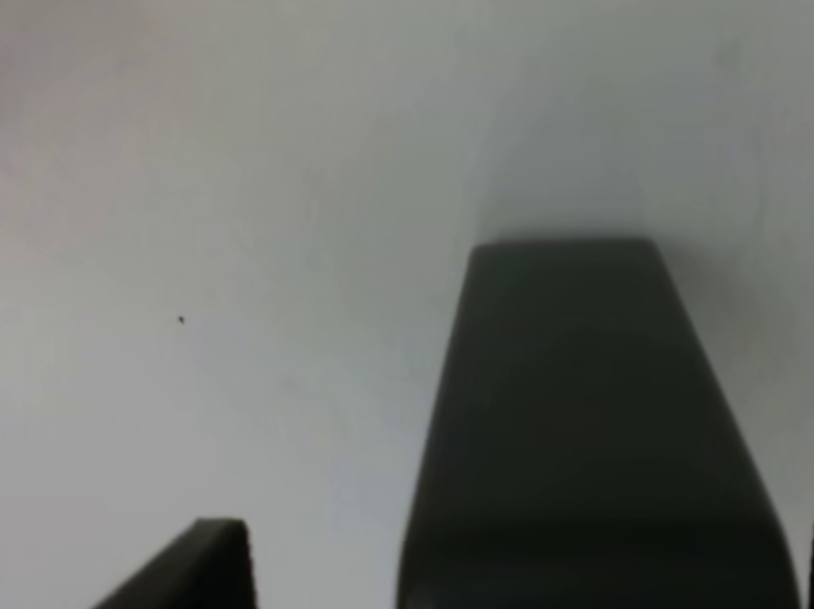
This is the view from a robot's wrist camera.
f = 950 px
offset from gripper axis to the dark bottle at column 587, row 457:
right: 0.004 metres, up: 0.027 metres
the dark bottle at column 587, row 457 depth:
0.090 metres
